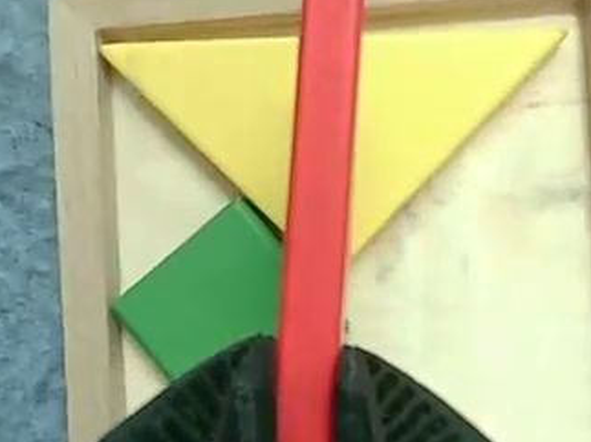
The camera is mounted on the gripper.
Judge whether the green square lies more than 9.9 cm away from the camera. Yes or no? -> Yes
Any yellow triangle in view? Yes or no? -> Yes
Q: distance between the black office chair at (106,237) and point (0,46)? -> I don't see a black office chair.
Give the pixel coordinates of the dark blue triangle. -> I don't see a dark blue triangle.
